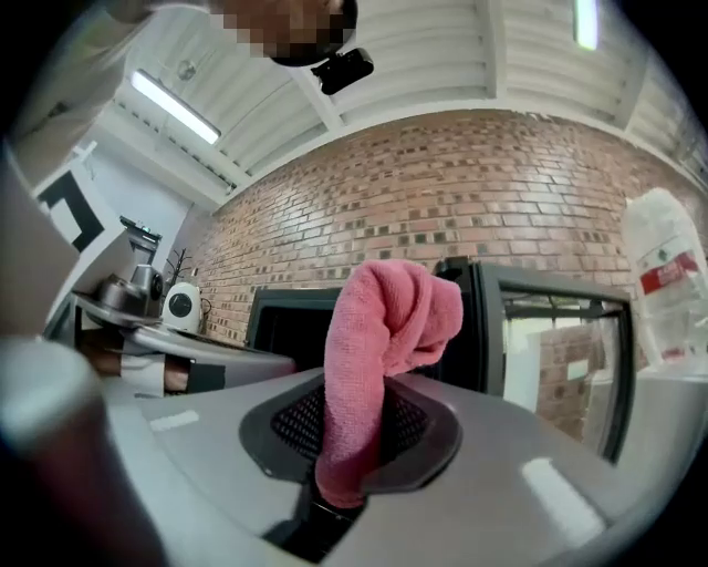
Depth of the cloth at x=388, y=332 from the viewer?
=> Estimated at 0.081 metres.
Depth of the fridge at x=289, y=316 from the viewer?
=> Estimated at 0.304 metres.
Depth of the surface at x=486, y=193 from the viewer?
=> Estimated at 0.532 metres.
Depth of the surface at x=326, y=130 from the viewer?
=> Estimated at 1.327 metres.
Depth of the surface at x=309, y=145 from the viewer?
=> Estimated at 1.335 metres.
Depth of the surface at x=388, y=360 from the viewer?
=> Estimated at 0.080 metres.
